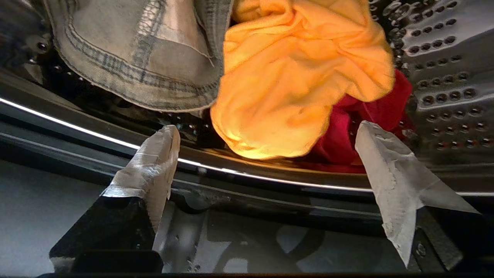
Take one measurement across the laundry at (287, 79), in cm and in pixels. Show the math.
True size ≈ 13.0 cm
Edge pixels: (220, 79), (395, 79)
Size in pixels = 395 - 220 = 175 px
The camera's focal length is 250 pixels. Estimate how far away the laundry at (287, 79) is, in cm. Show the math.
Distance = focal length × true size / size in pixels = 250 × 13.0 / 175 = 18.6 cm
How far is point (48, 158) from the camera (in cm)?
16.4
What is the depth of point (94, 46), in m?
0.175
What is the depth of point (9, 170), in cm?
15.4
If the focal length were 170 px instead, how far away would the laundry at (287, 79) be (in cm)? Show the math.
Distance = focal length × true size / size in pixels = 170 × 13.0 / 175 = 12.6 cm
